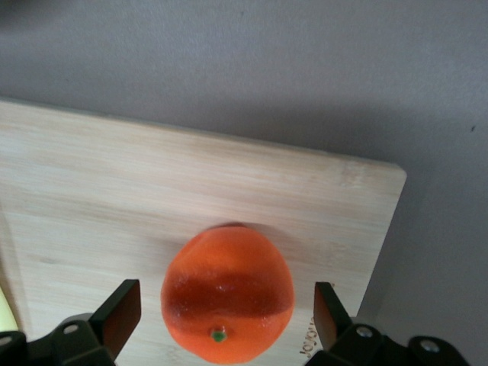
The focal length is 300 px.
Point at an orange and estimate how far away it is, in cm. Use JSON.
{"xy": [227, 293], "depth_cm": 14.5}
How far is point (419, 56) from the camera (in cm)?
16.4
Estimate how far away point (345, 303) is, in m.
0.206
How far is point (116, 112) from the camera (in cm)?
18.3
